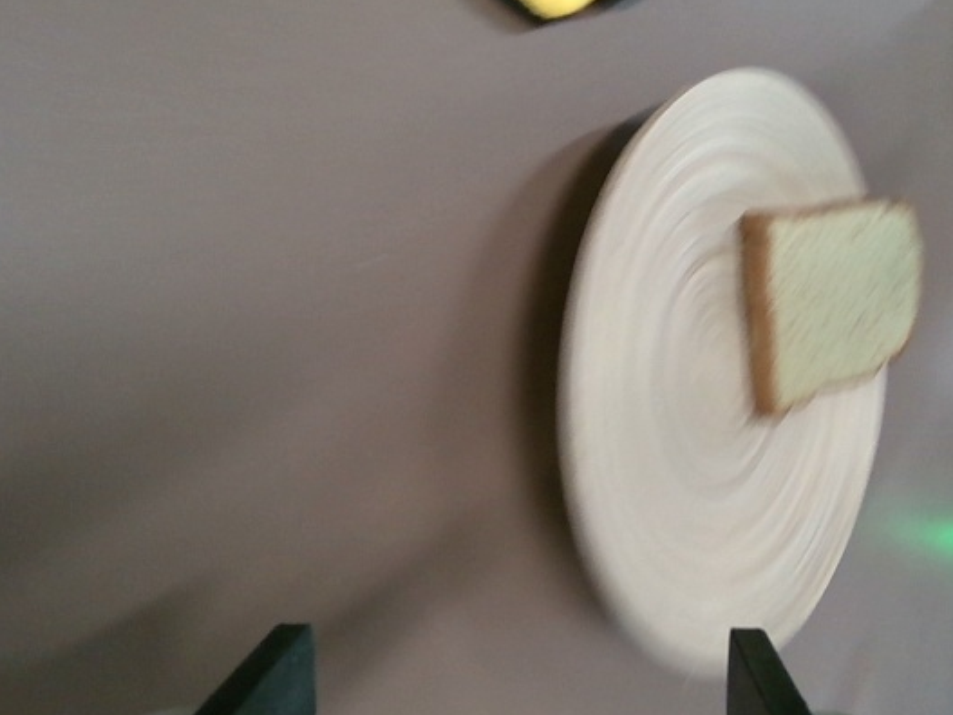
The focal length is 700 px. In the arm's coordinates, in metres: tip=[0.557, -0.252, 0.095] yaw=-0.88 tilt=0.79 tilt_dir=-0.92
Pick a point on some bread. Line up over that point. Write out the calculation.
Bread: at (829, 270)
Going straight down, the gripper lands at: (334, 546)
Offset right in the image ≈ 0.291 m
Offset up in the image ≈ 0.092 m
Image right, in the arm's axes = (cos(yaw), sin(yaw)) = (cos(-0.88), sin(-0.88)) = (0.637, -0.771)
Image up, in the arm's axes = (-sin(yaw), cos(yaw)) = (0.771, 0.637)
Move = offset right * image right + offset up * image up = 0.291 * (0.637, -0.771) + 0.092 * (0.771, 0.637) = (0.256, -0.166) m
Target = tip + move = (0.557, -0.252) + (0.256, -0.166) = (0.813, -0.418) m
Length of the move = sqrt(0.256^2 + (-0.166)^2) = 0.305 m
Lined up before moving (within 0.02 m)? 0.305 >= 0.02, so no
